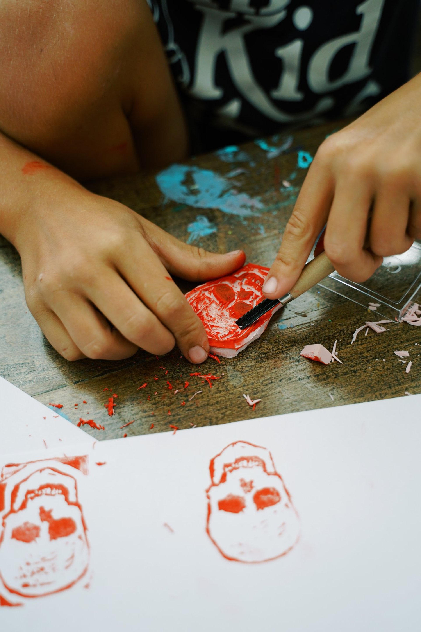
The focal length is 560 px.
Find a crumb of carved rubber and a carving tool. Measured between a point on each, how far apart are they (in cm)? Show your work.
Crumb of carved rubber: pixel (371, 327), depth ≈ 32.0 cm
Carving tool: pixel (298, 289), depth ≈ 30.9 cm
Gap across the image ≈ 4.9 cm
Depth gap = 32.0 − 30.9 = 1.1 cm
Straight-line distance = √(gap across the image² + depth gap²) = √(4.9² + 1.1²) = 5.0 cm
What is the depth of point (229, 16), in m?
0.407
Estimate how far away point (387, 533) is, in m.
0.258
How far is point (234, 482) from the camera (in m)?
0.276
